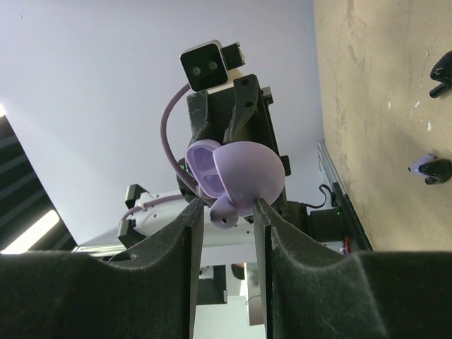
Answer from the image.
the glossy stemmed lavender earbud at [435, 169] sideways distance from gripper = right: 13 cm
fingertips to the rounded lavender charging case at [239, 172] along approach axis = 1 cm
forward TCP travel left to the glossy stemmed lavender earbud at [435, 169] = 3 cm
